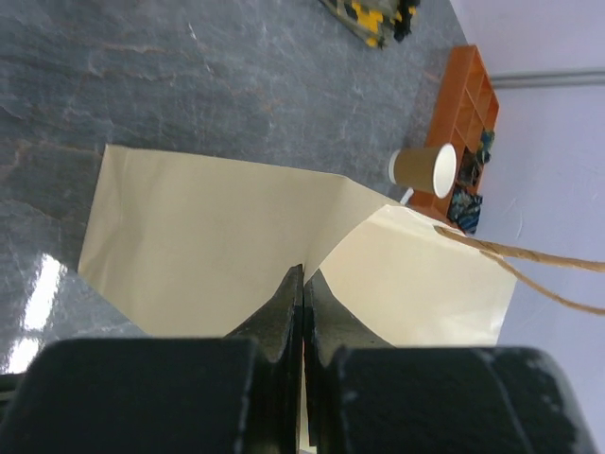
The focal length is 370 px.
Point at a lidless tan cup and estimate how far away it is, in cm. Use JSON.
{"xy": [423, 170], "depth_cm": 60.7}
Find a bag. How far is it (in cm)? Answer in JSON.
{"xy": [217, 246], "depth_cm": 18.6}
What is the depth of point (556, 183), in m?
0.830
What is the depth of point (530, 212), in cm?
84.7
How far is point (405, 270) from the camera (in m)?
0.235
